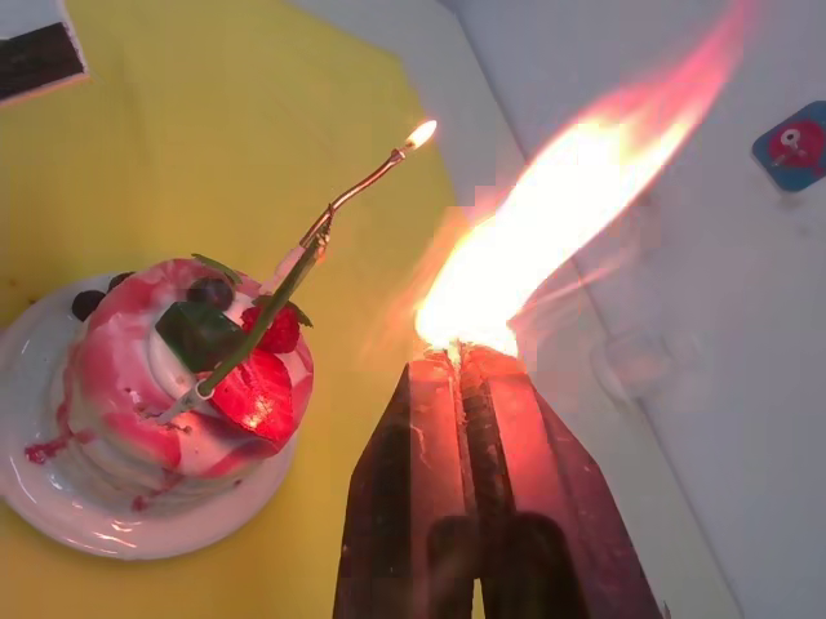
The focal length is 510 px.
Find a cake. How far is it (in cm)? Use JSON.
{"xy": [121, 374], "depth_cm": 15.7}
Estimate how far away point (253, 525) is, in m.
0.215
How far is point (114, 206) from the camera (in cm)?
24.3
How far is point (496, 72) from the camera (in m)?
0.698
